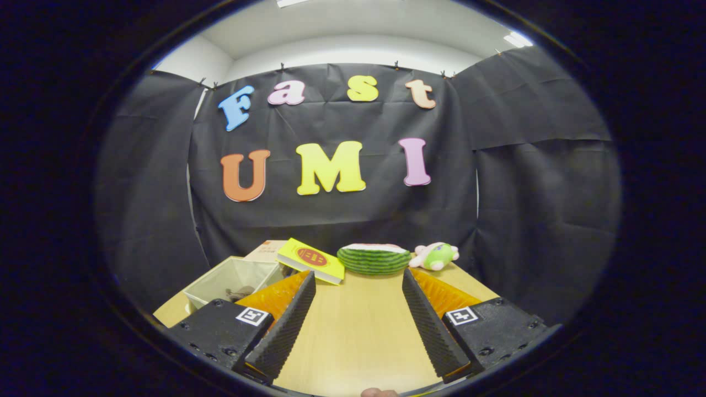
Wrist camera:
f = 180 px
> Please compute the straight-line distance between the small green-and-pink plush toy @ (437, 256) and the striped green watermelon toy @ (374, 257). In centimeters, please.
Approximately 24.8 centimetres.
> Distance from camera: which is greater, the striped green watermelon toy @ (374, 257) or the bare light wooden tabletop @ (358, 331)?
Farther: the striped green watermelon toy
> Could you work out the distance between the yellow book @ (310, 260) and the bare light wooden tabletop, in centimeters?
It comes to 36.1 centimetres.
